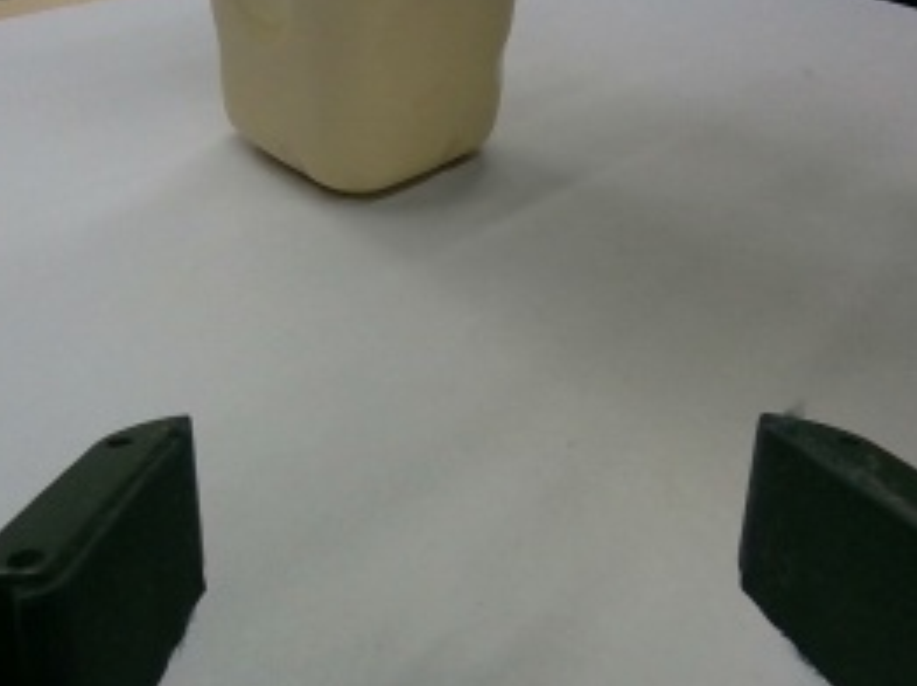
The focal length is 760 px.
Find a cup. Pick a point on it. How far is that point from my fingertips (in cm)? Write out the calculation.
Where the fingertips would meet: pixel (477, 457), depth ≈ 11.4 cm
Cup: pixel (365, 78), depth ≈ 22.9 cm
Forward = object depth - fingertip depth = 22.9 - 11.4 = 11.5 cm
Right of the fingertips ≈ -2.4 cm
Down from the fingertips ≈ -10.7 cm
Distance = sqrt(forward^2 + right^2 + down^2) = sqrt(11.5^2 + (-2.4)^2 + (-10.7)^2) = 15.9 cm
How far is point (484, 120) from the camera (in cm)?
27.7
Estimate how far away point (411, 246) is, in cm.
25.1
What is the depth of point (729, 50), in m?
0.40
